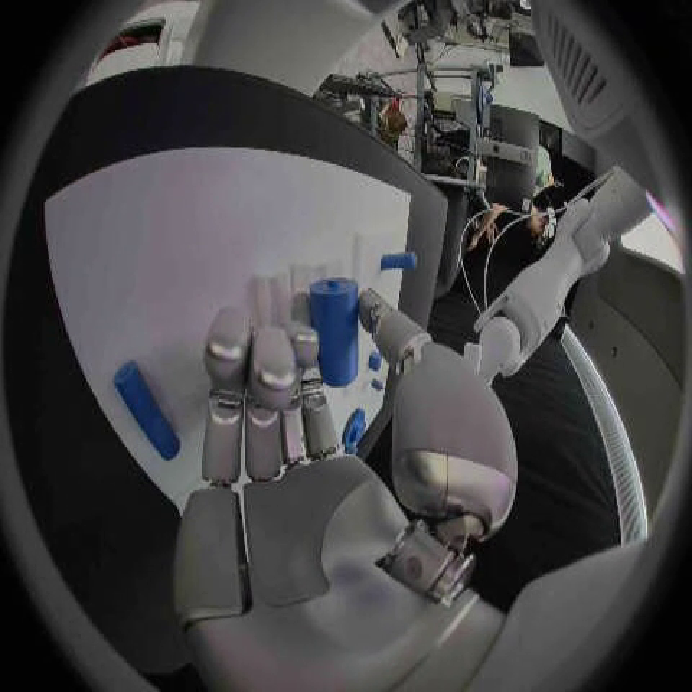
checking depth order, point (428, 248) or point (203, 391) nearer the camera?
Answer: Looking at point (428, 248) and point (203, 391), the camera sits closer to point (203, 391).
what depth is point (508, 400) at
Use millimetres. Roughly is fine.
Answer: The depth at point (508, 400) is 1141 millimeters.
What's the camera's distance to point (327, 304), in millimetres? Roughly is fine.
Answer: The range from the camera to point (327, 304) is 136 millimeters.
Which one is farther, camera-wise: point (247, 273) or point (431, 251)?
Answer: For point (247, 273) versus point (431, 251), the deeper object is point (431, 251).
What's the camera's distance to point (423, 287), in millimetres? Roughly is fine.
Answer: From the lens, point (423, 287) is about 489 millimeters away.
